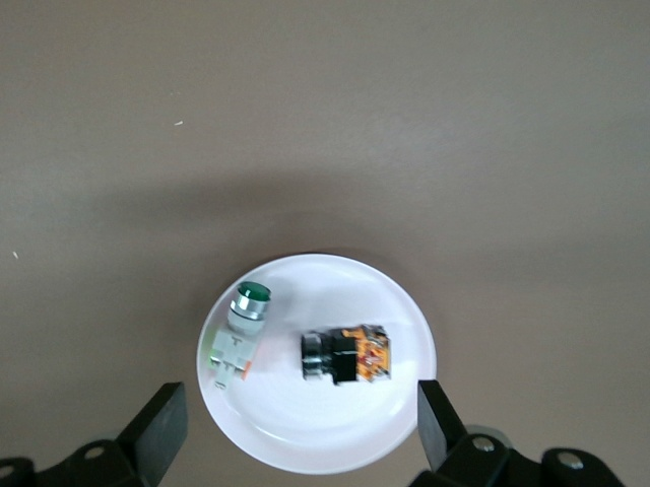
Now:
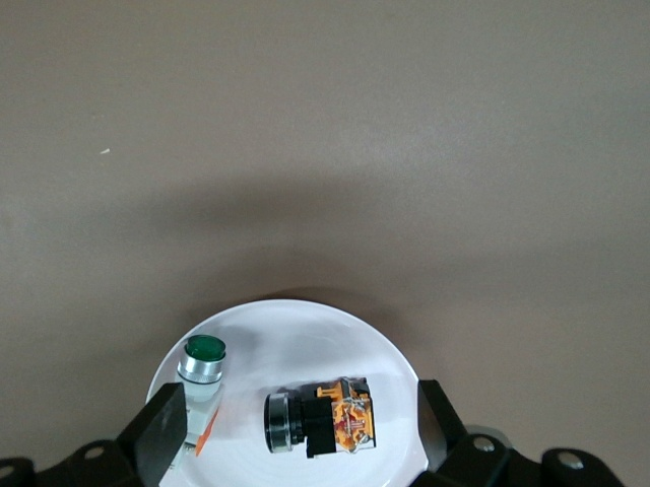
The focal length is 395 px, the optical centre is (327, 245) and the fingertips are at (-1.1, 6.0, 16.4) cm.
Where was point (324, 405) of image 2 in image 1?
[350, 343]
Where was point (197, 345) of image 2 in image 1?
[249, 288]
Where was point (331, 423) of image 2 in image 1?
[355, 358]
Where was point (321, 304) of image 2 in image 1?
[351, 260]
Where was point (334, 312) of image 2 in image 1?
[362, 268]
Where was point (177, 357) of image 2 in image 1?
[229, 300]
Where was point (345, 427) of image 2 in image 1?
[366, 361]
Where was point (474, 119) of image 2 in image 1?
[486, 118]
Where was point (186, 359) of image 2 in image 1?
[240, 298]
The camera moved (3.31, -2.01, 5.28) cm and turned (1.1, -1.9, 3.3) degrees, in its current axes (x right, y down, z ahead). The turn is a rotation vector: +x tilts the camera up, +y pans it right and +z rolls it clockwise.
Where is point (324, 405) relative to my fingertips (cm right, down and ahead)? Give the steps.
In image 1: (350, 343)
Lens distortion: small
Without the rotation = (350, 343) rotated by (-1.1, 1.9, -3.3) degrees = (369, 349)
Parallax in y = 349 − 405 = -56 px
Pixels from centre = 349 − 245 = 104 px
Depth = (focal length × move down − pixels from centre × move ahead) / parallax = (395 × (-2.01) − 104 × 5.28) / (-56) = (-793.95 − 549.12) / (-56) = -1343.07 / (-56) = 24.0 cm
Right of the camera = (x − centre x) × depth / focal length = (324 − 327) × 24.0 / 395 = -0.2 cm
Down from the camera = (y − centre y) × depth / focal length = (405 − 245) × 24.0 / 395 = 9.7 cm
From the fingertips = (right, down, depth) − fingertips = (-0.2, 9.7, 24.0) − (-1.1, 6.0, 16.4) = (0.9, 3.7, 7.6) cm
Between the fingers? no
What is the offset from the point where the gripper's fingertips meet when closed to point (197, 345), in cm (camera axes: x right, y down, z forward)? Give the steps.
In image 1: (249, 288)
Lens distortion: small
Without the rotation = (249, 288) rotated by (-1.1, 1.9, -3.3) degrees = (265, 299)
Parallax in x = 265 − 197 = 68 px
Pixels from centre = 265 − 327 = -62 px
Depth = (focal length × move right − pixels from centre × move ahead) / parallax = (395 × 3.31 − (-62) × 5.28) / 68 = (1307.45 − (-327.36)) / 68 = 1634.81 / 68 = 24.0 cm
Right of the camera = (x − centre x) × depth / focal length = (197 − 327) × 24.0 / 395 = -7.9 cm
Down from the camera = (y − centre y) × depth / focal length = (345 − 245) × 24.0 / 395 = 6.1 cm
From the fingertips = (right, down, depth) − fingertips = (-7.9, 6.1, 24.0) − (-1.1, 6.0, 16.4) = (-6.8, 0.1, 7.6) cm
Between the fingers? no
